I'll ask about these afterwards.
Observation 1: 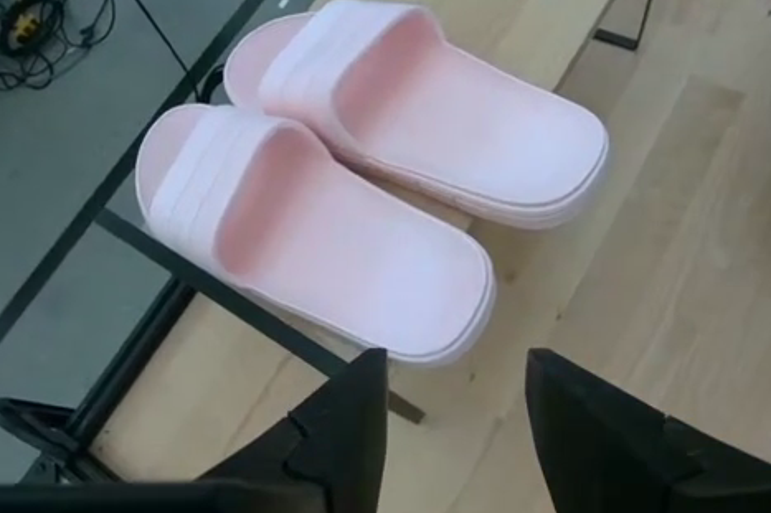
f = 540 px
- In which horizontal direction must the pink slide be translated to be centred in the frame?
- right
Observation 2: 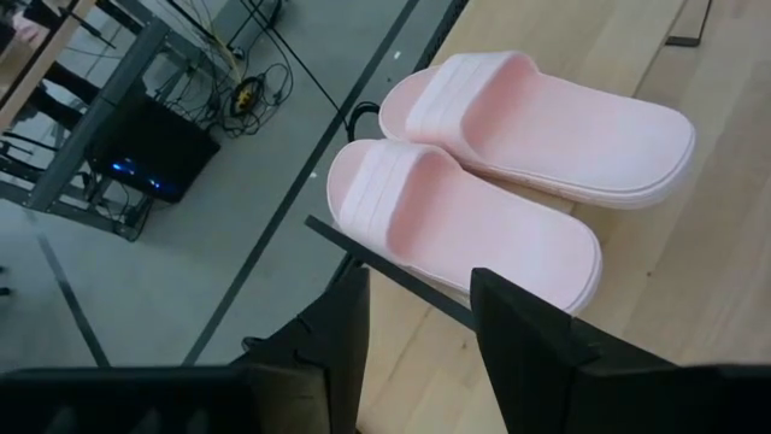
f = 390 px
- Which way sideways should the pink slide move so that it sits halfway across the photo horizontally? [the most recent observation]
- left
